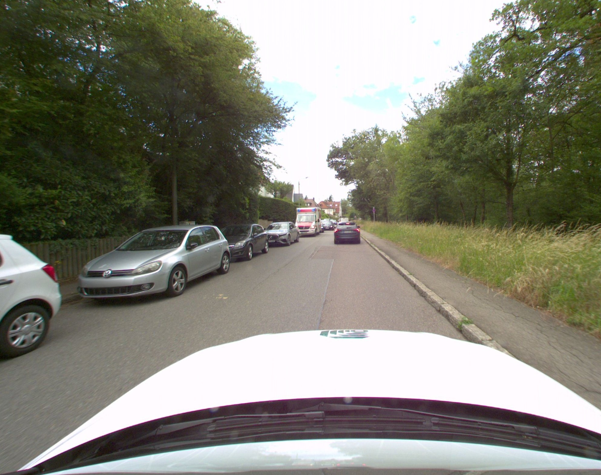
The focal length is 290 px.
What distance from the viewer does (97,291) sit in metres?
6.09

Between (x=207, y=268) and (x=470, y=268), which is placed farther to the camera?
(x=207, y=268)

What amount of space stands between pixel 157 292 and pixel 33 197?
429 centimetres

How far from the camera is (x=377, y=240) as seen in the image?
1997 cm

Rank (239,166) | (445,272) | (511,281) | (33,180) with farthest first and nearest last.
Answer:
(239,166) > (33,180) > (445,272) > (511,281)

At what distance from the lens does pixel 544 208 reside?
1032cm

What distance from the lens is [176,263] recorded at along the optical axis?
6598 millimetres

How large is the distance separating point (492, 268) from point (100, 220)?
10.6 meters

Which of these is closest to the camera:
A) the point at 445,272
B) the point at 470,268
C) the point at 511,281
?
the point at 511,281

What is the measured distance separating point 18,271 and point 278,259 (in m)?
8.38

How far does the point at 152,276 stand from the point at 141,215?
569cm

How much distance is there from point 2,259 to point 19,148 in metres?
5.62

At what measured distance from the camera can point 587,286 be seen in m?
3.74

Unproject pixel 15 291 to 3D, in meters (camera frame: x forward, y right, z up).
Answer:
(3.98, -3.26, -0.60)

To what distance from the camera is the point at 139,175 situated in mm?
10370

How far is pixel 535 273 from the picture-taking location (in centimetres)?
461

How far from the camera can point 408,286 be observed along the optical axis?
6638 millimetres

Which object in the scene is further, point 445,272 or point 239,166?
point 239,166

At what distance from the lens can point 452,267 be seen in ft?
26.5

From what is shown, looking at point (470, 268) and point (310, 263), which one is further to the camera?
point (310, 263)

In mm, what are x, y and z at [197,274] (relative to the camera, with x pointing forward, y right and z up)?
(7469, -2367, -849)

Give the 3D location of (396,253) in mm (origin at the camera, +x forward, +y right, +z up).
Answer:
(11879, 4027, -675)

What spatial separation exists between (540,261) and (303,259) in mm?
8006
